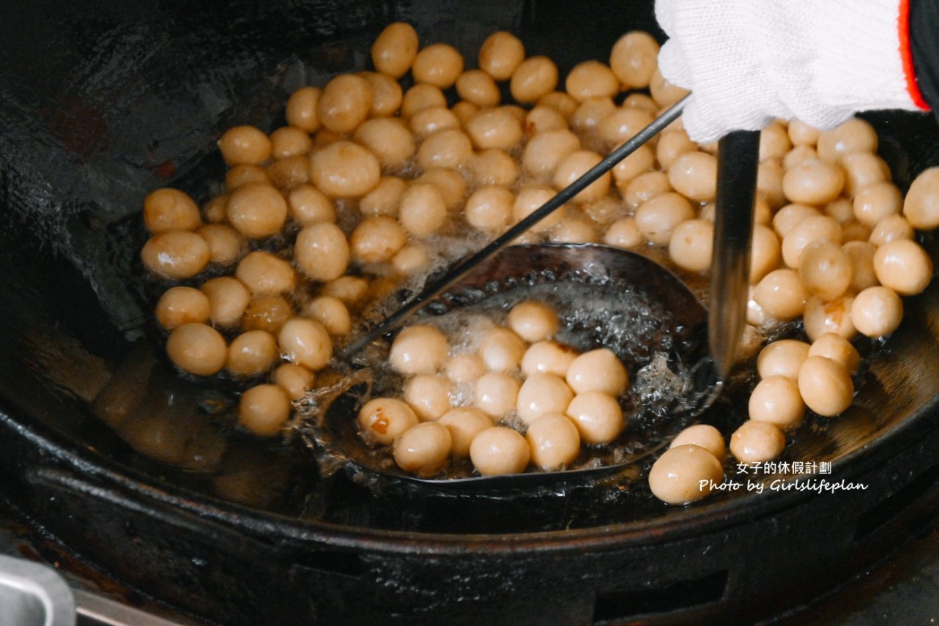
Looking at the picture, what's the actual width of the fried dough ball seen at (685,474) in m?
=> Best guess: 0.039 m.
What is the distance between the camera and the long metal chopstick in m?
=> About 0.793 m.
